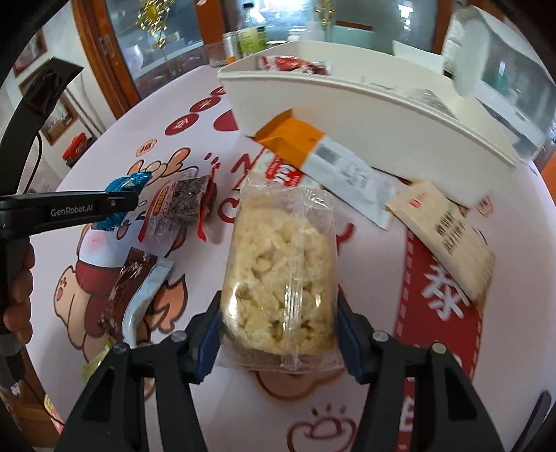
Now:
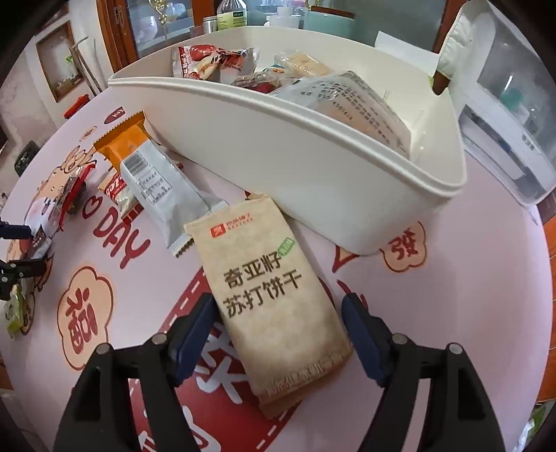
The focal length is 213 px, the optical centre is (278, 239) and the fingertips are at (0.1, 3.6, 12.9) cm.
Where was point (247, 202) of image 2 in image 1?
[416, 184]
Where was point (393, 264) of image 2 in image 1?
[482, 212]
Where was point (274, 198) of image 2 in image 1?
[429, 180]
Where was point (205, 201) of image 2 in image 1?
[386, 185]
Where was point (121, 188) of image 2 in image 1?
[296, 180]
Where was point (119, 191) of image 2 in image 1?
[297, 182]
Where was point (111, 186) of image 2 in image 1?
[277, 181]
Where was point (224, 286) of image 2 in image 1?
[438, 236]
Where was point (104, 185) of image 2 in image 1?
[260, 182]
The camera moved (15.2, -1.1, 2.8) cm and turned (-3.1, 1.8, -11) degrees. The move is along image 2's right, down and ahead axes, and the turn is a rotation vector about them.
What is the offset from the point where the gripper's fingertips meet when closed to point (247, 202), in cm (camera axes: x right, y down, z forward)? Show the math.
Same point in image 1: (416, 184)
Lens distortion: too large to triangulate
Depth by eye: about 13.5 cm
Right of the camera = (x - centre x) * depth / focal length = (247 - 278) * 13.5 / 213 = -2.0 cm
Down from the camera = (y - centre y) * depth / focal length = (202 - 239) * 13.5 / 213 = -2.3 cm
From the fingertips = (right, down, depth) - fingertips = (-2.0, -2.3, 13.5) - (0.1, 3.6, 12.9) = (-2.1, -5.9, 0.6) cm
Would the fingertips close on that exact spot? no
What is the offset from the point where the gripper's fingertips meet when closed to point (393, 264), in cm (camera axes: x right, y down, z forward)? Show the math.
Same point in image 1: (482, 212)
Lens distortion: too large to triangulate
Depth by eye: about 13.5 cm
Right of the camera: about 8.2 cm
Down from the camera: about 1.8 cm
From the fingertips = (right, down, depth) - fingertips = (8.2, 1.8, 13.5) - (0.1, 3.6, 12.9) = (8.1, -1.8, 0.6) cm
Would the fingertips close on that exact spot? no
